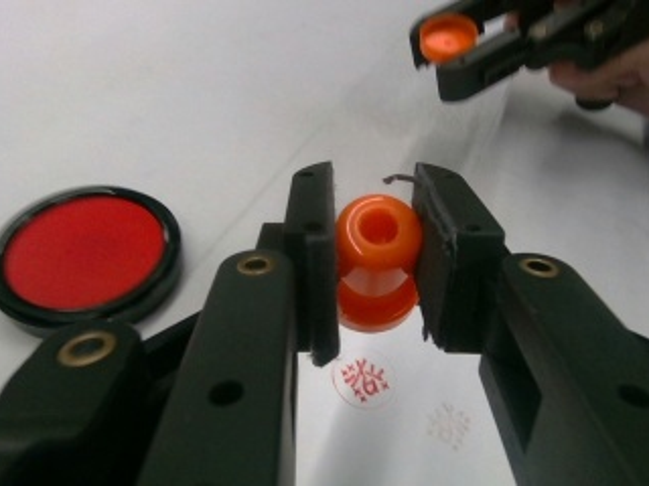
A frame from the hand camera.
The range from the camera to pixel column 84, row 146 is 228 millimeters.
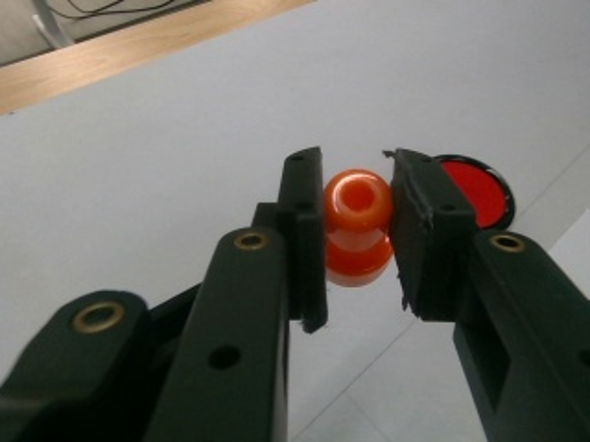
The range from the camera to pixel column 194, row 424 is 46 millimeters.
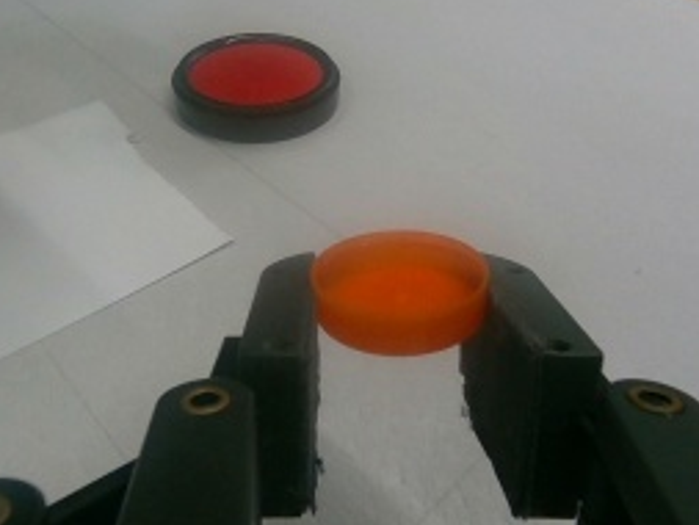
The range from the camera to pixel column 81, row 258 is 186 millimeters.
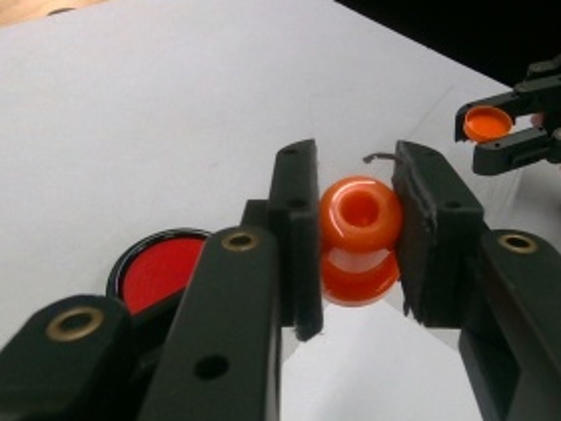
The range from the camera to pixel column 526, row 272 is 62 millimeters.
